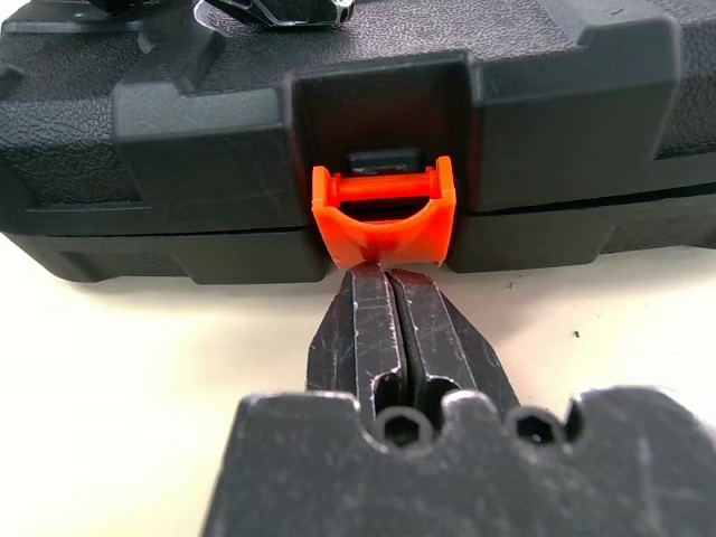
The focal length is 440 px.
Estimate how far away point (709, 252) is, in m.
0.119
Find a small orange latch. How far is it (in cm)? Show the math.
Pixel: (418, 237)
Endpoints: (315, 219), (455, 208)
Span in the image = √((455 - 315)² + (219 - 208)²) = 140 px
True span ≈ 2.8 cm
Depth = focal length · true span / span in the image = 440 · 2.8 / 140 = 8.8 cm
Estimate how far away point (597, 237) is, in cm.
10.8
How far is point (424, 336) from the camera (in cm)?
6.8
